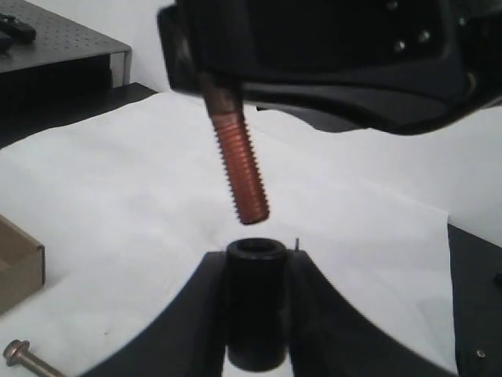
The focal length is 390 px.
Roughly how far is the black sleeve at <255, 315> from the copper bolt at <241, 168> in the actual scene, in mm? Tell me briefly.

I get 40 mm.

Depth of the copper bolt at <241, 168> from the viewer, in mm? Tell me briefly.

Roughly 108 mm from the viewpoint.

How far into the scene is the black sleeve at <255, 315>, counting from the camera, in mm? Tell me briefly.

Somewhere near 106 mm.

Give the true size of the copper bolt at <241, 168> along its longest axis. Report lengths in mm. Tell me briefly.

It comes to about 40 mm.

